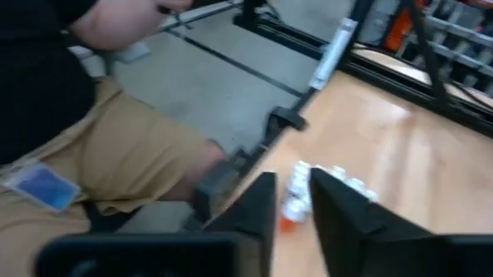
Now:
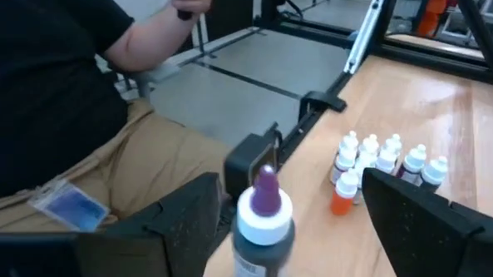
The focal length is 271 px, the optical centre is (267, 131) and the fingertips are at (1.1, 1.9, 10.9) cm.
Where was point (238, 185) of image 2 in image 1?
[202, 205]
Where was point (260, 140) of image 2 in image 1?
[224, 166]
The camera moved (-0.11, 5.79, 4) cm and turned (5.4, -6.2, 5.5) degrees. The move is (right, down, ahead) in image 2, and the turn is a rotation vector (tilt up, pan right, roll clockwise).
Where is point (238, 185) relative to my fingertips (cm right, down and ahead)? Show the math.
In image 1: (202, 205)
Lens distortion: small
Corrected for the turn = (202, 205) rotated by (-5.4, 6.2, -5.5) degrees = (239, 236)
Shift in y = 236 - 185 = 51 px
Pixels from centre = 236 - 131 = 105 px
Depth = (focal length × move down - pixels from centre × move ahead) / shift = (271 × 5.79 - 105 × 4) / 51 = (1569.09 - 420) / 51 = 1149.09 / 51 = 22.5 cm
Right of the camera = (x - centre x) × depth / focal length = (238 - 267) × 22.5 / 271 = -2.4 cm
Down from the camera = (y - centre y) × depth / focal length = (185 - 131) × 22.5 / 271 = 4.5 cm
From the fingertips = (right, down, depth) - fingertips = (-2.4, 4.5, 22.5) - (1.1, 1.9, 10.9) = (-3.5, 2.6, 11.6) cm
Between the fingers? no
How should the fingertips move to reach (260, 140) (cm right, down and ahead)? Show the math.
In image 1: (224, 166)
Lens distortion: small
Corrected for the turn = (224, 166) rotated by (-5.4, 6.2, -5.5) degrees = (258, 194)
Shift in y = 194 - 140 = 54 px
Pixels from centre = 194 - 131 = 63 px
Depth = (focal length × move down - pixels from centre × move ahead) / shift = (271 × 5.79 - 63 × 4) / 54 = (1569.09 - 252) / 54 = 1317.09 / 54 = 24.4 cm
Right of the camera = (x - centre x) × depth / focal length = (260 - 267) × 24.4 / 271 = -0.6 cm
Down from the camera = (y - centre y) × depth / focal length = (140 - 131) × 24.4 / 271 = 0.8 cm
From the fingertips = (right, down, depth) - fingertips = (-0.6, 0.8, 24.4) - (1.1, 1.9, 10.9) = (-1.7, -1.1, 13.5) cm
Between the fingers? no
